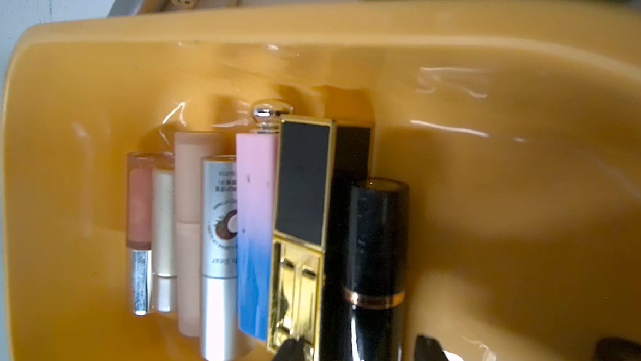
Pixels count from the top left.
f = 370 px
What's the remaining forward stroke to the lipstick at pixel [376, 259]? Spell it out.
Seventeen millimetres.

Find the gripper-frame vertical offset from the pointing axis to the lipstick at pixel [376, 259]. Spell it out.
Up sixteen millimetres.

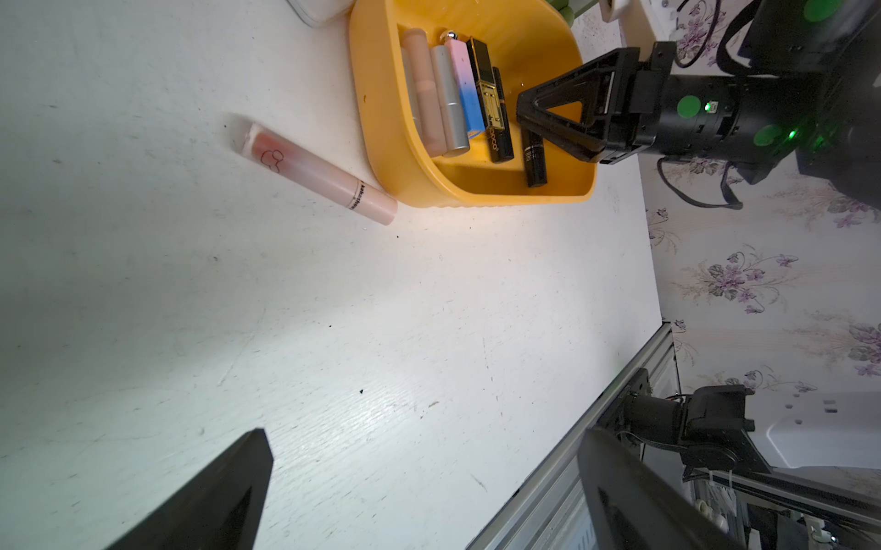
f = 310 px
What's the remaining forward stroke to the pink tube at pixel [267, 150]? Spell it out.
One hundred eight millimetres.

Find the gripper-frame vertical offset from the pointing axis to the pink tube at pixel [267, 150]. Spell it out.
Up sixty-eight millimetres.

